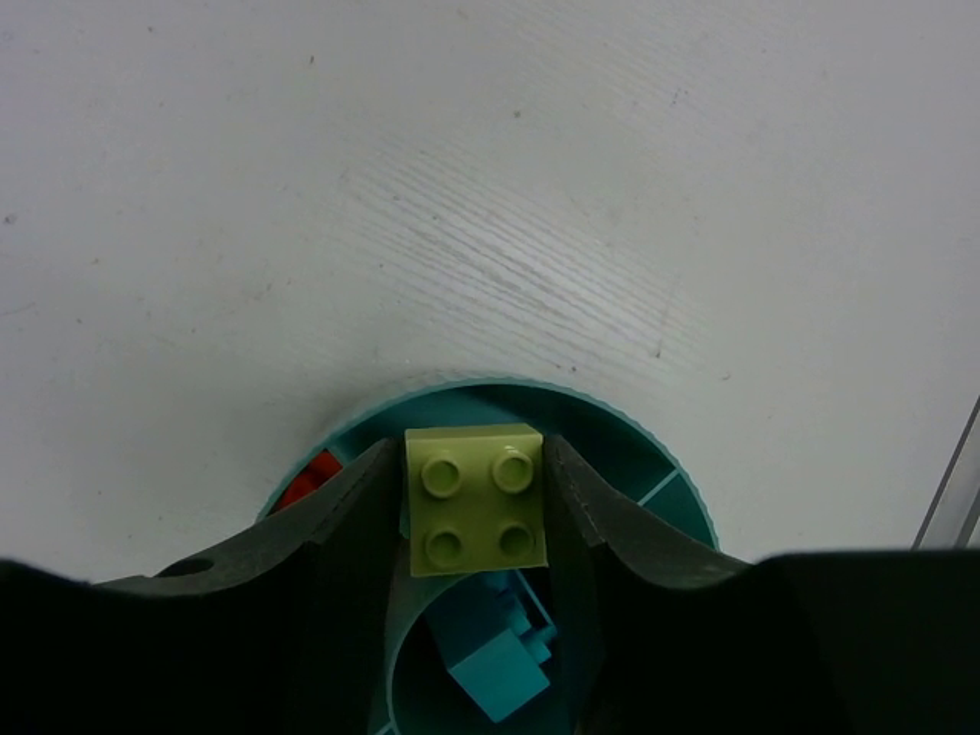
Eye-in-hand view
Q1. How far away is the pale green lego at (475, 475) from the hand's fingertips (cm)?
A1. around 1.4 cm

